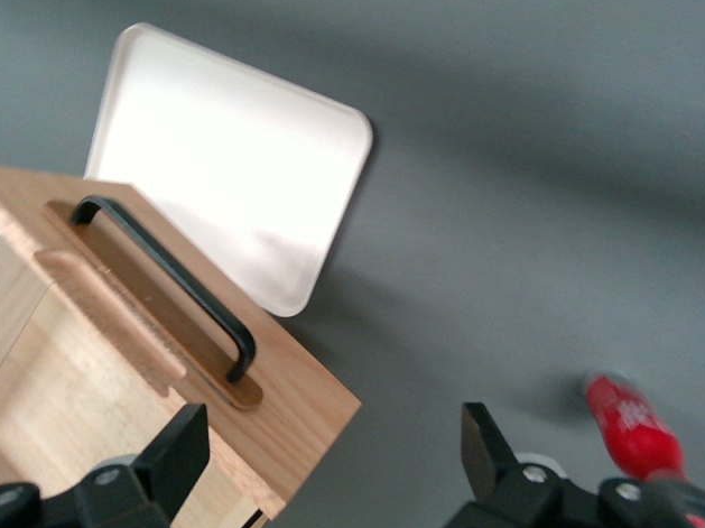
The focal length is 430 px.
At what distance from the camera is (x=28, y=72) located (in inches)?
25.28

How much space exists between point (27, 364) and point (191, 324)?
0.813 feet

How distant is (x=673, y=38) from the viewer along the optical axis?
0.40 meters

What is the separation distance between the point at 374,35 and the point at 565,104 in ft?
0.72

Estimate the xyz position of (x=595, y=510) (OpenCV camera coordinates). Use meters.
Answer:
(0.052, 0.053, 0.091)

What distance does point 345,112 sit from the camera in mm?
500

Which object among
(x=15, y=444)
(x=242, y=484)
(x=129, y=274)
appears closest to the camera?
(x=242, y=484)

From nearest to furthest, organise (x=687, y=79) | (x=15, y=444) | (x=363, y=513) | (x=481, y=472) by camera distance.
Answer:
(x=481, y=472) → (x=687, y=79) → (x=15, y=444) → (x=363, y=513)

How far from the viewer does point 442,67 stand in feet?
1.52

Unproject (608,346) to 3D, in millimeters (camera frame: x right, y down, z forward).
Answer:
(270, 88, 450)

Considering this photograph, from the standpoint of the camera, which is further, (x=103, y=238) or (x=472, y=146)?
(x=472, y=146)

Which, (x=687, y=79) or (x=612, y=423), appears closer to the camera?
(x=612, y=423)

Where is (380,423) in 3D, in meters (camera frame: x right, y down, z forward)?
(0.035, 0.199, 0.540)

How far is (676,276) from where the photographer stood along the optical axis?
0.42m

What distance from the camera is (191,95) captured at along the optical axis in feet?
1.84

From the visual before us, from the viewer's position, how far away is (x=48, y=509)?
9.6 cm

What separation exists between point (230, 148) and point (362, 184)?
0.599 feet

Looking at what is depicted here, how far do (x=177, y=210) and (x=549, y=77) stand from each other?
0.48 metres

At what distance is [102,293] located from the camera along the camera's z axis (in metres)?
0.28

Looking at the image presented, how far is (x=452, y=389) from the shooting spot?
1.664ft

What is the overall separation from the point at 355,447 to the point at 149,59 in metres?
0.58

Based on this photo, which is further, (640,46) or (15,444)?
(15,444)

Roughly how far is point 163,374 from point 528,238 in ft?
1.23
